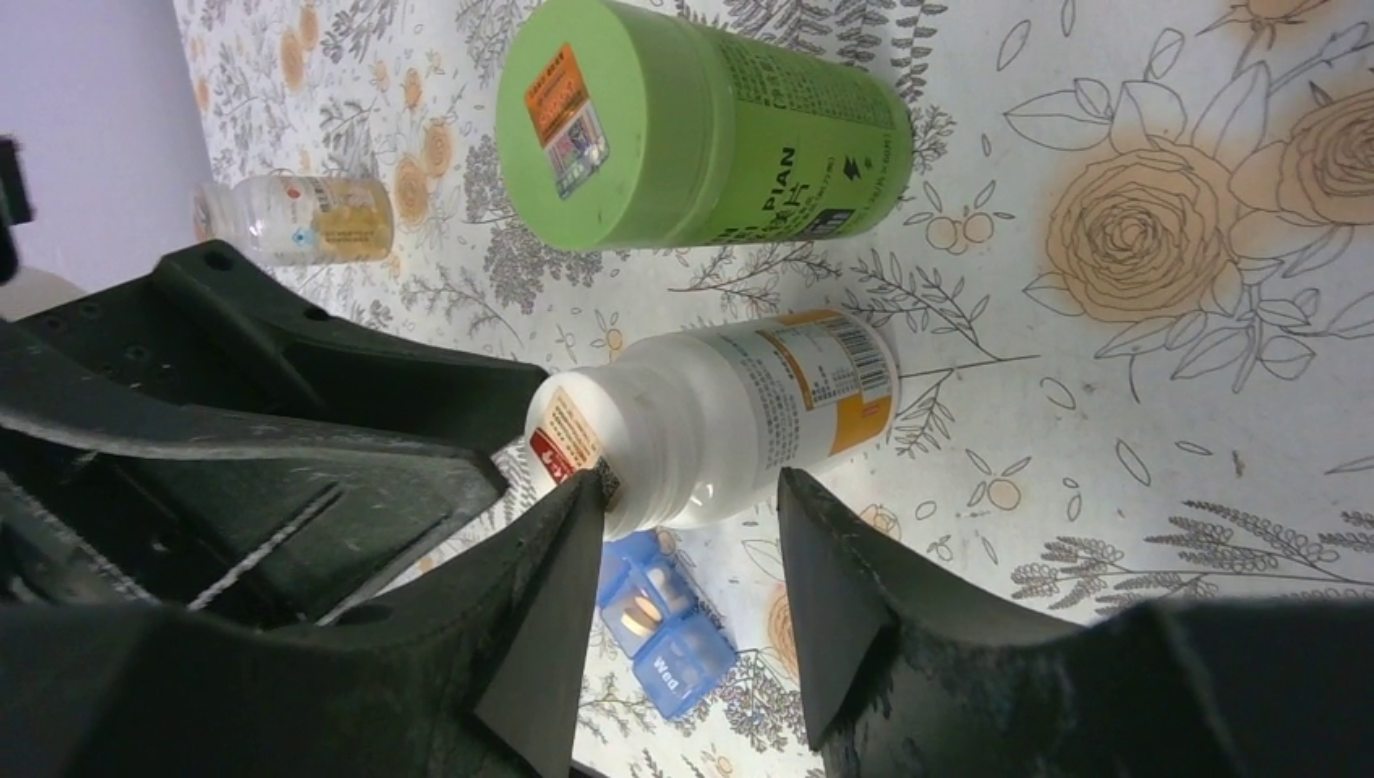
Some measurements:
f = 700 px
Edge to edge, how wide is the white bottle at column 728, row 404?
47 mm.
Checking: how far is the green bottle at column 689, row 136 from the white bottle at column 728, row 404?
59 mm.
